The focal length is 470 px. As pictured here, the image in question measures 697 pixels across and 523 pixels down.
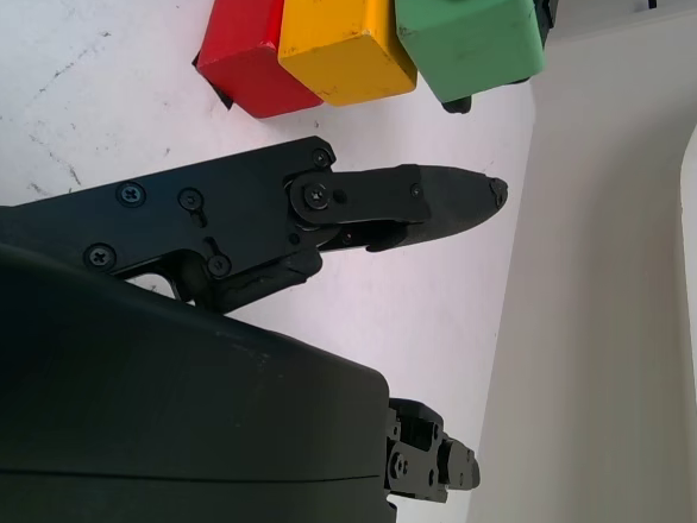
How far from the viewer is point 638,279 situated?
1025 millimetres

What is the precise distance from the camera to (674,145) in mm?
1229

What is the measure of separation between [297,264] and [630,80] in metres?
1.746

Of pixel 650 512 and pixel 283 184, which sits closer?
pixel 283 184

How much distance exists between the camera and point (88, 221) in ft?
0.236

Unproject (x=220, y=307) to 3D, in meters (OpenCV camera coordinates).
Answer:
(-0.024, 0.008, 0.086)

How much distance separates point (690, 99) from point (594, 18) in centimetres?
69.2

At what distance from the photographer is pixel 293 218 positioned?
0.091 metres

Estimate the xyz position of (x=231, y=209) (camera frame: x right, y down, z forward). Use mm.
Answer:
(-21, -9, 85)

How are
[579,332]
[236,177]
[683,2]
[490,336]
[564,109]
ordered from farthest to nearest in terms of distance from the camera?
1. [683,2]
2. [564,109]
3. [579,332]
4. [490,336]
5. [236,177]

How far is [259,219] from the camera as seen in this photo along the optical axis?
0.287ft

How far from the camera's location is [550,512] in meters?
0.827

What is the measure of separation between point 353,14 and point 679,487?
94.2 centimetres

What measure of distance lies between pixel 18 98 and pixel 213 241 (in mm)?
130

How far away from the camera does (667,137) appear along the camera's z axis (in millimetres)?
1257

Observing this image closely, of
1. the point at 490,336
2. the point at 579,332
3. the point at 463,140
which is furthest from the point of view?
the point at 579,332

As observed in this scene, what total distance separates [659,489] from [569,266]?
1.634 feet

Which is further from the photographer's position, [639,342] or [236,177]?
[639,342]

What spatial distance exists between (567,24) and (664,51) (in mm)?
475

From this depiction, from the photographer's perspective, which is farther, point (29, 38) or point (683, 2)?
point (683, 2)

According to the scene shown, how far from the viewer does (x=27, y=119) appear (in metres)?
0.163

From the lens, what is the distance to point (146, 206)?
0.077 metres

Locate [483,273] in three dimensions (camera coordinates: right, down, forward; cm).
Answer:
(19.5, 1.8, 67.3)
